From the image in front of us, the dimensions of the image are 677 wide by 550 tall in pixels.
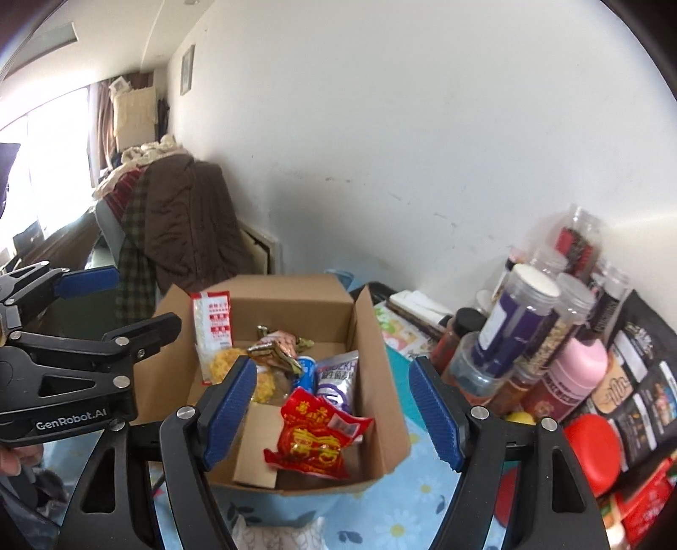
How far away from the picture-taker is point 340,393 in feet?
0.931

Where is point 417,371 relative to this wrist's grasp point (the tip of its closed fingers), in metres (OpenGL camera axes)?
(0.035, 0.001, 0.024)

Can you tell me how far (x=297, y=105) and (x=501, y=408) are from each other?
826mm

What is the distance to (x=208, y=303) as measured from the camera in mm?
332

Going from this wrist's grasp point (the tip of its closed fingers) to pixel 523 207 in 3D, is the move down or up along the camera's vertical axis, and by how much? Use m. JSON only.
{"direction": "up", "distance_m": 0.165}

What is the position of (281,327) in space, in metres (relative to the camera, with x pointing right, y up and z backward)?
(-0.077, -0.057, -0.377)

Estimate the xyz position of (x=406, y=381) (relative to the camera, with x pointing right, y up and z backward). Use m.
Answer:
(0.111, -0.140, -0.367)

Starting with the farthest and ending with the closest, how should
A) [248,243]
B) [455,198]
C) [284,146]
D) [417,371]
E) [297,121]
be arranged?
[248,243], [284,146], [297,121], [455,198], [417,371]

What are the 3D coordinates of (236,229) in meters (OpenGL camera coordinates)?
(-0.335, 0.205, -0.837)

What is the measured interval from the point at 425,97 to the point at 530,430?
50.5cm

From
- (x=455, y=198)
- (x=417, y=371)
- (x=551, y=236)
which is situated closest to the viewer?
(x=417, y=371)

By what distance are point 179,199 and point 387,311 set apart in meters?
0.673

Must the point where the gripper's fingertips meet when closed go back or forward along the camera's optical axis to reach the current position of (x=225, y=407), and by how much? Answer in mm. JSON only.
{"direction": "back", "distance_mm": 48}

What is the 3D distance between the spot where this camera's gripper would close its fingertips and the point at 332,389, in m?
0.177

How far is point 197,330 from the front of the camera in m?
0.322

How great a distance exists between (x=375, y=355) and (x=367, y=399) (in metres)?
0.049

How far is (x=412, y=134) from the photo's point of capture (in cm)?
41.3

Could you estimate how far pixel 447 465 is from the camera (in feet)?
0.816

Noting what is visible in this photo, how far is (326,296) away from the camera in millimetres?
370

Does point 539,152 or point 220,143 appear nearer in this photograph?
point 539,152

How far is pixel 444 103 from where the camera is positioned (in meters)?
0.341

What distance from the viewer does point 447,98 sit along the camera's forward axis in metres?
0.330

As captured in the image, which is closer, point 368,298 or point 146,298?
point 368,298

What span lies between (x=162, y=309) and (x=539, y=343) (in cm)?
44.9

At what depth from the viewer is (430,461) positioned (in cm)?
25.6

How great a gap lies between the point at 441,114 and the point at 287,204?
551 millimetres

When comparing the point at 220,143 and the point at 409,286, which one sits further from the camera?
the point at 220,143
